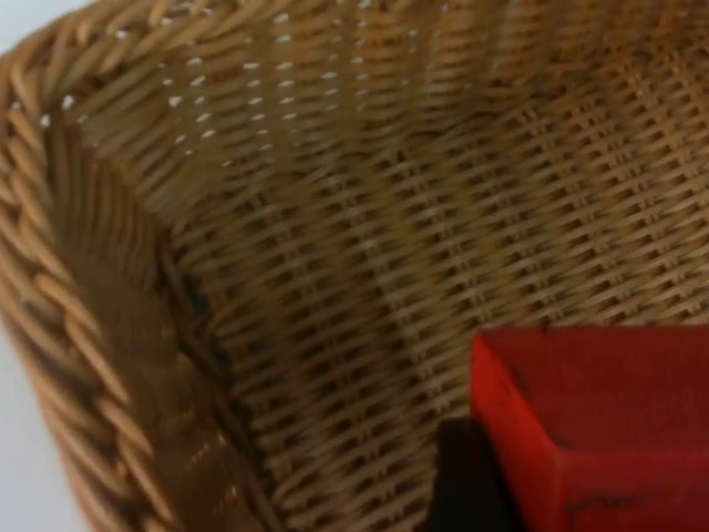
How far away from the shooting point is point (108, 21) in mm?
142

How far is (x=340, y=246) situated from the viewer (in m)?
0.198

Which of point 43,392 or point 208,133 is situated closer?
point 43,392

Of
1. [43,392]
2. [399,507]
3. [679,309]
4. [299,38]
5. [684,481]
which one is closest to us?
[684,481]

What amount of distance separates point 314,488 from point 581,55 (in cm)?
16.0

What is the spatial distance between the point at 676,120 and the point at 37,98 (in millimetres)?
207

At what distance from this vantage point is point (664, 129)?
0.787ft

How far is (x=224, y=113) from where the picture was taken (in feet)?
0.550

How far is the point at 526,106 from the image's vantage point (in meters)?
0.226

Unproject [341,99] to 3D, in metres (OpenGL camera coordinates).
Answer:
(-0.005, 0.048, -0.183)

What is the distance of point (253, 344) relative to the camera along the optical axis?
183 millimetres

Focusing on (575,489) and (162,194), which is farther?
(162,194)

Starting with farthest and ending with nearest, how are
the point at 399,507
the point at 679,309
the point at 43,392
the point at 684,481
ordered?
1. the point at 679,309
2. the point at 399,507
3. the point at 43,392
4. the point at 684,481

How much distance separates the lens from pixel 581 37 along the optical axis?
21.6cm

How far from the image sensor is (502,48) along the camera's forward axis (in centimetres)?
19.9

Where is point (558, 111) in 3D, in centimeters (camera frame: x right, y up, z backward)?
(6.7, 5.6, -23.0)

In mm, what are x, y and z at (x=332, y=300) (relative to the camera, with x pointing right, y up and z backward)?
(-7, -6, -193)

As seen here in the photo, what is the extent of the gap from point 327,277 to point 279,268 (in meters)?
0.014

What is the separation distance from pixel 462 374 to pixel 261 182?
0.080 meters

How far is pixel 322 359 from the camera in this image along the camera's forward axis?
0.187 metres

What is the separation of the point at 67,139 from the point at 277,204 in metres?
0.067

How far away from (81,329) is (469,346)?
11.3 centimetres
